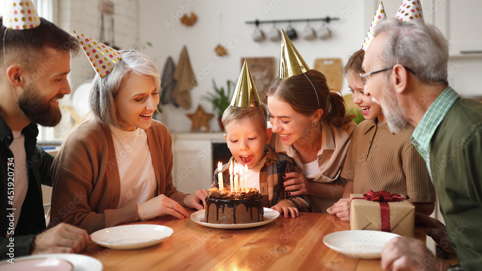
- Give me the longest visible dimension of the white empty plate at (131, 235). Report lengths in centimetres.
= 23
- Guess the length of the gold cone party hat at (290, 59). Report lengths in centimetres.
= 18
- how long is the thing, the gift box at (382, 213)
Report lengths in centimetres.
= 18
